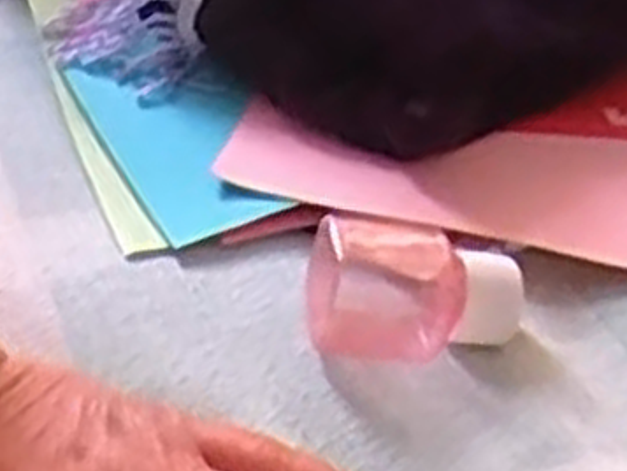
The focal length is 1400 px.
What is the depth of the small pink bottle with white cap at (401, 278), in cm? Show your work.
Edges: (305, 282), (523, 309)
Actual size ~ 6.0 cm
Apparent size = sqrt((523 - 305)**2 + (309 - 282)**2) = 220 px
Depth = focal length * actual size / apparent size = 1400 * 6.0 / 220 = 38.2 cm
